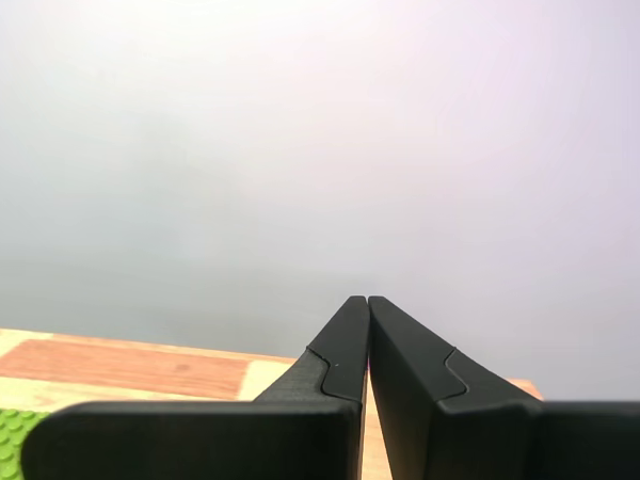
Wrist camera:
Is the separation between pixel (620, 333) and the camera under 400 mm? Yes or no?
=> No.
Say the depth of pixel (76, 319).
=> 1116 mm.
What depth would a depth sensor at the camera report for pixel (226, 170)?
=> 999 mm.
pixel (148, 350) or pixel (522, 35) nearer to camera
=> Pixel (148, 350).
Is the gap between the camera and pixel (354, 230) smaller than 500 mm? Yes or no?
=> No.
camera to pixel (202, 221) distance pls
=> 1033 mm.
